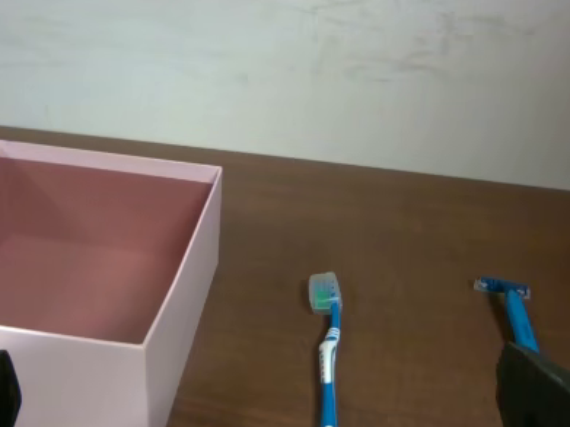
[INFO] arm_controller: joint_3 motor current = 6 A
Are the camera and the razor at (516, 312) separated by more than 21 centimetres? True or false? true
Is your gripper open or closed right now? It is open.
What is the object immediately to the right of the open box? The toothbrush is next to the box, on its right.
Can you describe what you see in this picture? A pinkish-white open box, a blue and white toothbrush with a capped head, and a blue razor are on a brown surface in front of a pale wall.
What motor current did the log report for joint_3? 6 A
